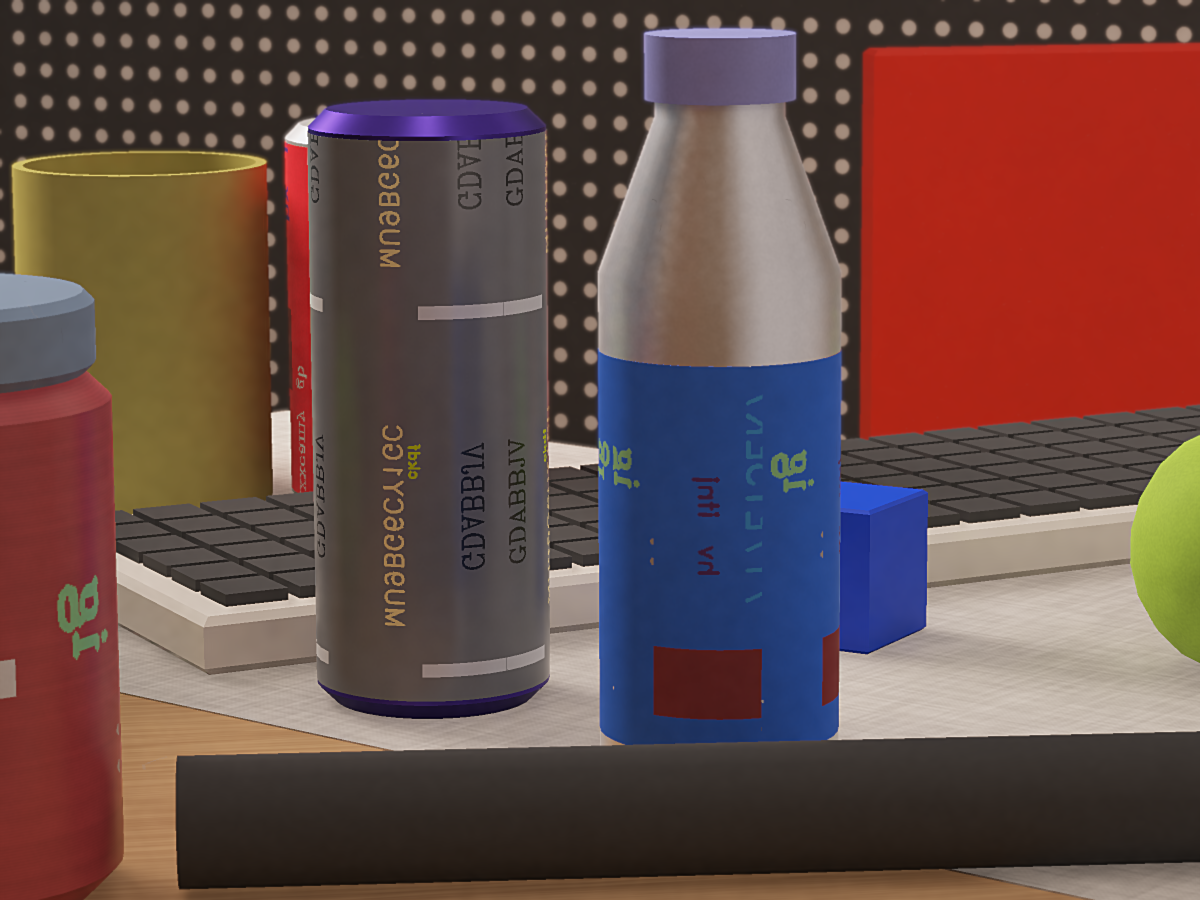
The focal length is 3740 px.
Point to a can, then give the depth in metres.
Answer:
(430, 405), 0.815 metres

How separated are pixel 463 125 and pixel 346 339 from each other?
54 millimetres

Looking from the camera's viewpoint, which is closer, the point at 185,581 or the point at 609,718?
the point at 609,718

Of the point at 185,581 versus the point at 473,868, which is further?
the point at 185,581

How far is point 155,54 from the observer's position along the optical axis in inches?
194.83

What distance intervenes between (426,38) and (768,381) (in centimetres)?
408.5

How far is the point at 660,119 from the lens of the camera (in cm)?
73.6

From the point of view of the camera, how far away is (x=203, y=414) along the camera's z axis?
106.2 cm

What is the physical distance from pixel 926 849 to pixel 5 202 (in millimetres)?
4491

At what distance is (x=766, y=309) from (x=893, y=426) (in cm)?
232.5

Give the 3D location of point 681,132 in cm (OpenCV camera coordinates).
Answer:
(1.6, -6.2, 73.1)

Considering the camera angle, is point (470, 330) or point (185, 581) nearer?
point (470, 330)

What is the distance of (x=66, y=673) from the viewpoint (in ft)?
2.219

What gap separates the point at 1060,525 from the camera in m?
0.980

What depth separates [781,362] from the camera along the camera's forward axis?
72.8 centimetres

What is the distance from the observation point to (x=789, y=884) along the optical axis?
2.316 ft

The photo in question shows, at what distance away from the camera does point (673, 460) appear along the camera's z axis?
2.398ft

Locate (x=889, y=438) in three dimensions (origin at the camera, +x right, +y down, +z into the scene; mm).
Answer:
(84, -3, 1088)

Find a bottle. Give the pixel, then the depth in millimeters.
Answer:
[719, 413], 727 millimeters
